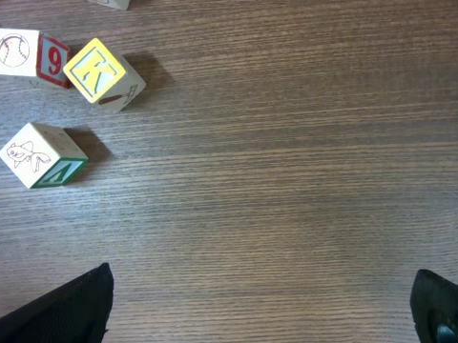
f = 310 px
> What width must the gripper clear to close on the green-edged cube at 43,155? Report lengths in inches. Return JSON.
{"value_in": 1.6}
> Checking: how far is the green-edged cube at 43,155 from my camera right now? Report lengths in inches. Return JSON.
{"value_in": 7.4}
